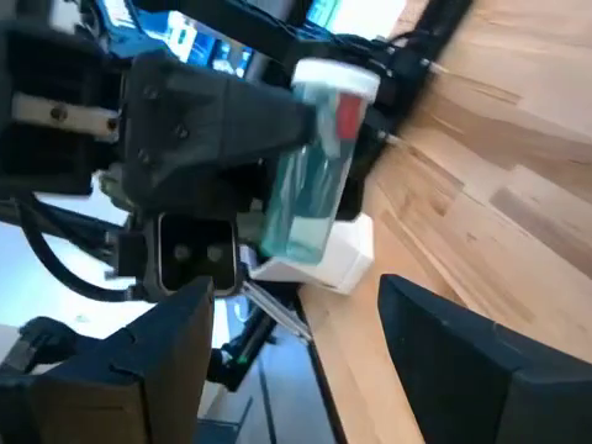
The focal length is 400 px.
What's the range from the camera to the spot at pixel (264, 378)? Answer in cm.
That's 257.9 centimeters.

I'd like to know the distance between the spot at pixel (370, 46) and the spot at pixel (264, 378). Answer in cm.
That's roughly 237.3 centimeters.

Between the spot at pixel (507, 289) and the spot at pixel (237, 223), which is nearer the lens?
The spot at pixel (237, 223) is closest.

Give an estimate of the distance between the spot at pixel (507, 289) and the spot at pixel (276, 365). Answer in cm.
Estimated: 227.9 centimeters.

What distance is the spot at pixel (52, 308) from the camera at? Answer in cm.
It's about 245.3 centimeters away.

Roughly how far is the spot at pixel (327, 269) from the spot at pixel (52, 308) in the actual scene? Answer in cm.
Approximately 255.1 centimeters.

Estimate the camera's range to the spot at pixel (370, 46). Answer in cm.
Depth: 60.1 centimeters.

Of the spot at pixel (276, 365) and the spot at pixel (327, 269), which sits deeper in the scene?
The spot at pixel (276, 365) is more distant.

